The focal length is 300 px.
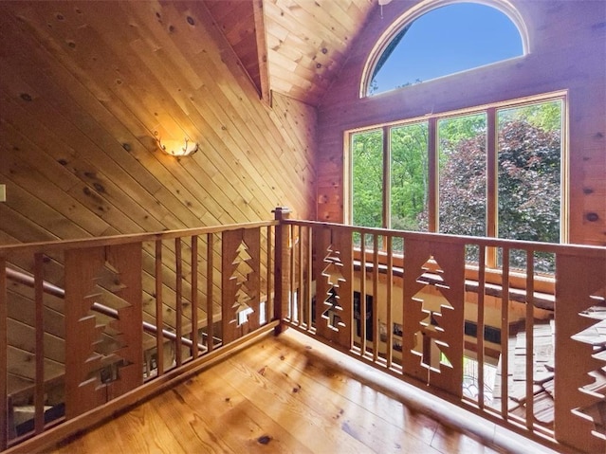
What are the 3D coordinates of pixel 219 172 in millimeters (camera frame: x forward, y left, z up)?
(3282, 922, 608)

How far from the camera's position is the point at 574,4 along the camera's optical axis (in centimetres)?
264

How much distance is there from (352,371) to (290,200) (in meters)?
2.65

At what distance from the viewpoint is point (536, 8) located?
111 inches

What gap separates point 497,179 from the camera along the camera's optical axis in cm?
315

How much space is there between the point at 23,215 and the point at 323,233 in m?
2.21

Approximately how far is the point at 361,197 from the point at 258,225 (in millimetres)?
2424

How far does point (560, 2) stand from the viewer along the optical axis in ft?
8.84

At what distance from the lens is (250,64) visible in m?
3.38

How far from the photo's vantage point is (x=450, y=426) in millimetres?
1508

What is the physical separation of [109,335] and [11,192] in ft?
4.50

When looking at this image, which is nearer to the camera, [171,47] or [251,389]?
[251,389]

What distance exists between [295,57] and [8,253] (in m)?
3.45

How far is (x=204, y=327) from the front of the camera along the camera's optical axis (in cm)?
334

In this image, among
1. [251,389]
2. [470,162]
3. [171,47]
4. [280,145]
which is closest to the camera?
[251,389]

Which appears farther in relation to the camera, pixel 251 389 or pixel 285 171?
pixel 285 171

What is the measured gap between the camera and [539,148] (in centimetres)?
292

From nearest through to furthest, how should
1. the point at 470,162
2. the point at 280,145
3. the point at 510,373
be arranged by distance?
the point at 510,373
the point at 470,162
the point at 280,145

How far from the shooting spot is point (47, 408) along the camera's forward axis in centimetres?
254

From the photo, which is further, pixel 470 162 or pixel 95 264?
pixel 470 162

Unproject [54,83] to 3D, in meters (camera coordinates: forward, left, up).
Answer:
(2.27, 1.90, 1.10)

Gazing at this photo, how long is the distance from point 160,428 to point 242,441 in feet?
1.40

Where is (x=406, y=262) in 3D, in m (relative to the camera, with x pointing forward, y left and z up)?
(1.72, -0.60, -0.20)
